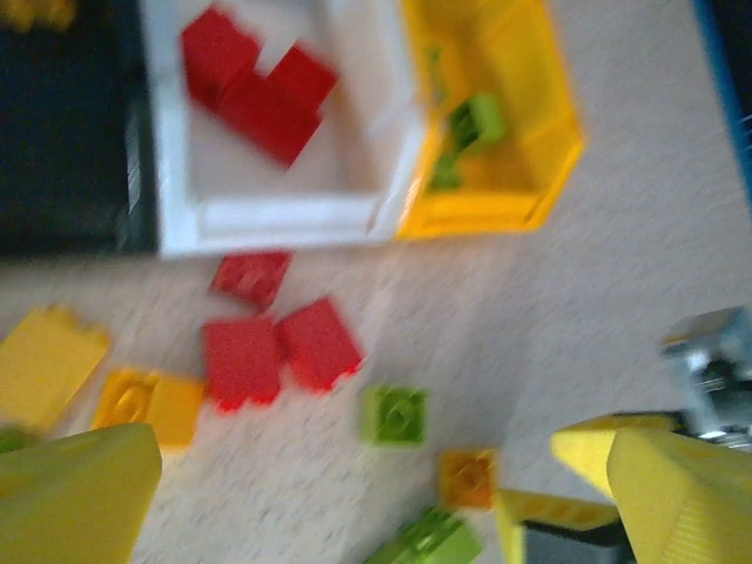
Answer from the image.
[request] Confirm or deny: the small red brick @ (322,351) is wider than 5 cm. True or false?
[reply] false
[request] Length of the straight line joining the small red brick @ (322,351) and the yellow brick @ (51,353)?
[reply] Around 11.2 cm, point to point.
[request] Which sits closer to the camera, the yellow brick @ (51,353) or the small red brick @ (322,351), in this frame?
[reply] The yellow brick.
